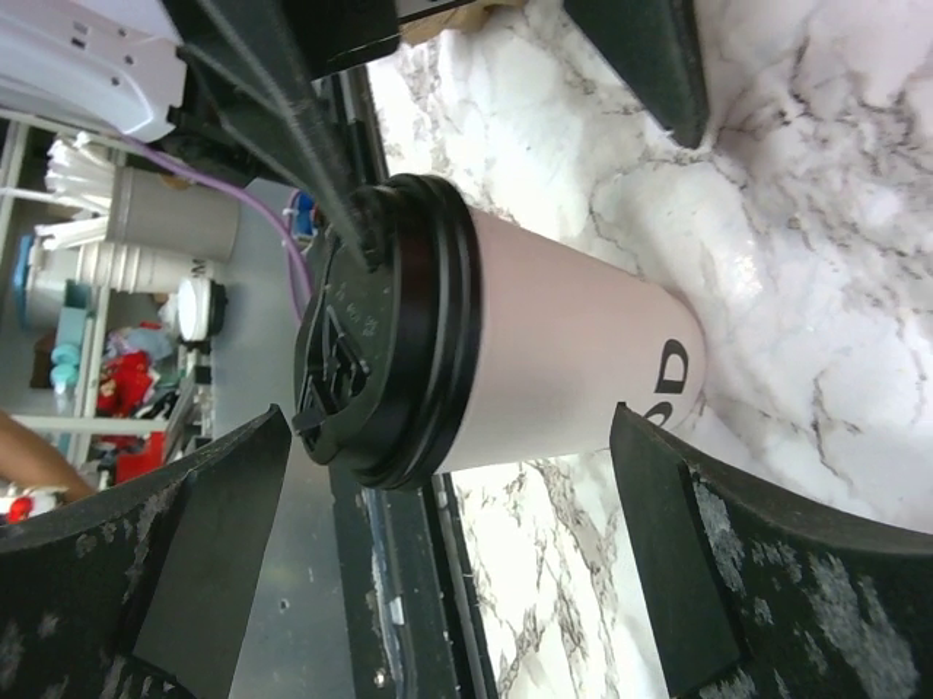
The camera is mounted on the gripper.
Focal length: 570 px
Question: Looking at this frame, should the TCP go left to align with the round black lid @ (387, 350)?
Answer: Yes

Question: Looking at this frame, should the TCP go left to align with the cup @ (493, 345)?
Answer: No

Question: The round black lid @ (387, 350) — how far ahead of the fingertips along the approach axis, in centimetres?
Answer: About 0.6 centimetres

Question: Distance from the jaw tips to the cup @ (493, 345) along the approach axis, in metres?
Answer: About 0.007 metres

